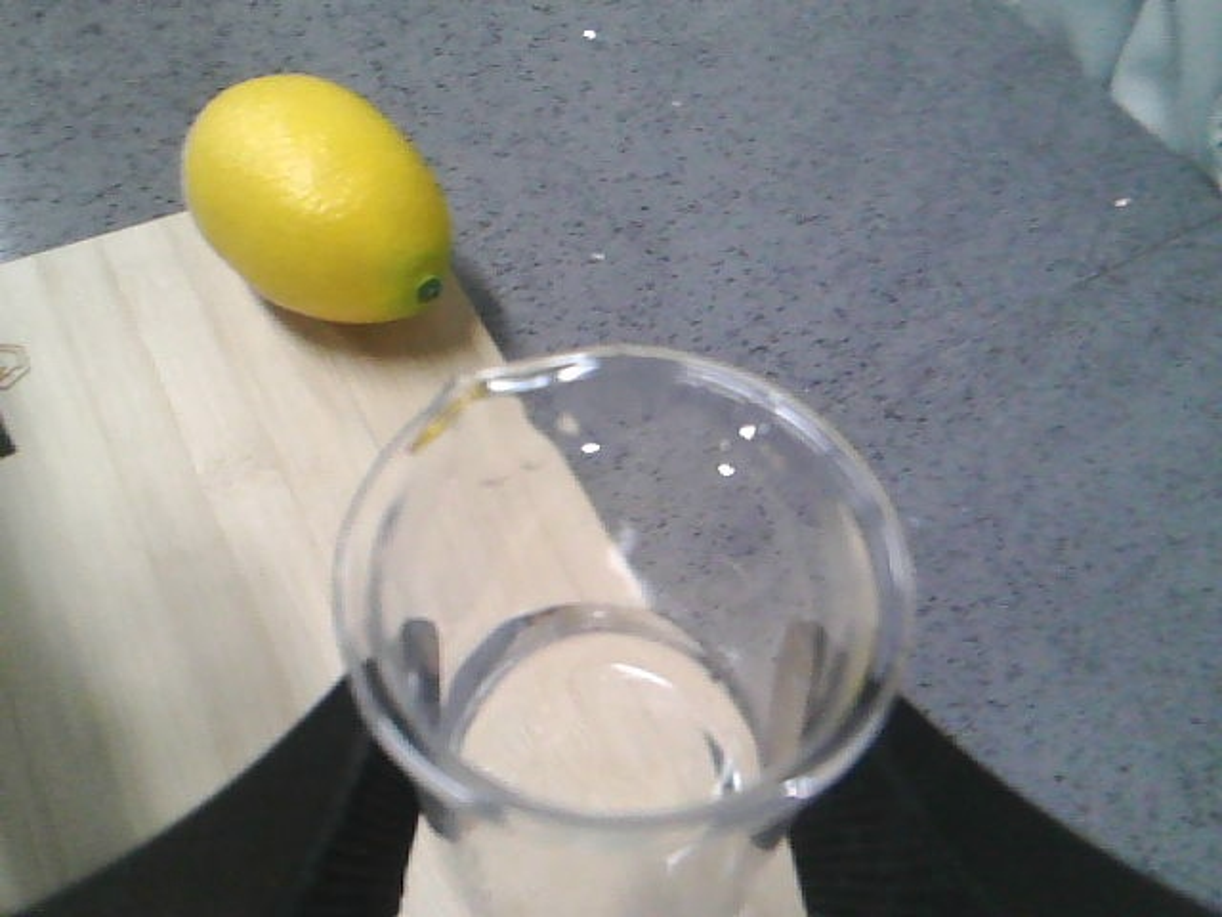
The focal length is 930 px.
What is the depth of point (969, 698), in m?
0.282
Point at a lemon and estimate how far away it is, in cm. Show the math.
Location: (308, 190)
Endpoints: (245, 277), (395, 127)
Apparent span = √((395 − 245)² + (277 − 127)²) = 212 px
Real span ≈ 6.0 cm
Distance = focal length × real span / apparent span = 930 × 6.0 / 212 = 26.3 cm
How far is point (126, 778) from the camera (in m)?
0.228
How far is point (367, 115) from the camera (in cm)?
26.6
